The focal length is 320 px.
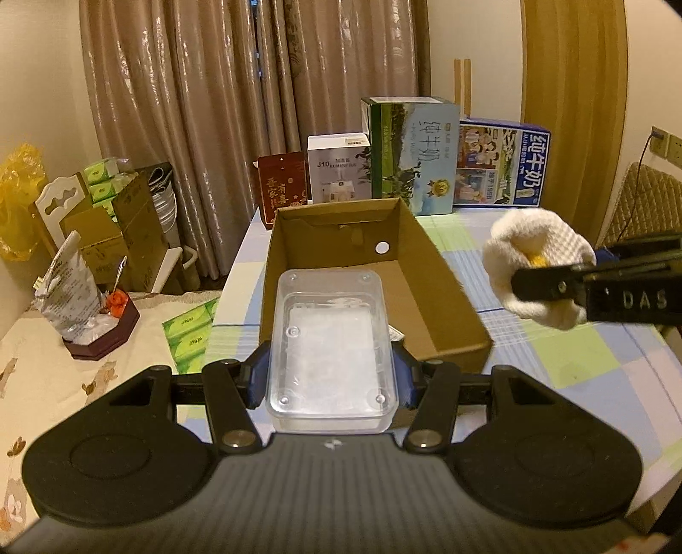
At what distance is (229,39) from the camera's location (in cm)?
116.9

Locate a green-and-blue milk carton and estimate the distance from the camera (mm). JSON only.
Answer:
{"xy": [411, 154], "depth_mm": 654}

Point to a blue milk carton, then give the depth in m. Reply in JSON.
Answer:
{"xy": [501, 162], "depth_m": 0.695}

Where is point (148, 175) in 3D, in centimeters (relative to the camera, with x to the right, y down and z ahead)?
(-88.5, -45.3, 129.0)

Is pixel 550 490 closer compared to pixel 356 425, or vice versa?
pixel 550 490

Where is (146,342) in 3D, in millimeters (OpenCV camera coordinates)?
(-559, 218, 818)

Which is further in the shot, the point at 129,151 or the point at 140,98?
the point at 129,151

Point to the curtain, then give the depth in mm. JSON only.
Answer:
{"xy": [239, 85], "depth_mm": 1334}

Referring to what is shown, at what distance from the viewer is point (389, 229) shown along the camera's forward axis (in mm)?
558

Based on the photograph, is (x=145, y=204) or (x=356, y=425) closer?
(x=356, y=425)

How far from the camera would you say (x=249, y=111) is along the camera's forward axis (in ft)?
4.676

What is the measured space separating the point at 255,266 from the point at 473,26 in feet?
3.572

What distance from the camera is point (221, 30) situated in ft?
3.743

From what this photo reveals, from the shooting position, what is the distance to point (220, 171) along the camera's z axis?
1582 mm

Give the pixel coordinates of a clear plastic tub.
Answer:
[330,341]

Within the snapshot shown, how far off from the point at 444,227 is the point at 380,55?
114.9 centimetres

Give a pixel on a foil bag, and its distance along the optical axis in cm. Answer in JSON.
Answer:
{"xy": [70, 290], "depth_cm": 78.8}

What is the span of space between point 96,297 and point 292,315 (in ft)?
3.536

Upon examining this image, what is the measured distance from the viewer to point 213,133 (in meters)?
1.462

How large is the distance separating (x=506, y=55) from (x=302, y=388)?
1.034m

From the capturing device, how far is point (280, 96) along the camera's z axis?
4.501 ft

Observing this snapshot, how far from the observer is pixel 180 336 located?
2.339ft

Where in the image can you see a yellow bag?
(17,200)
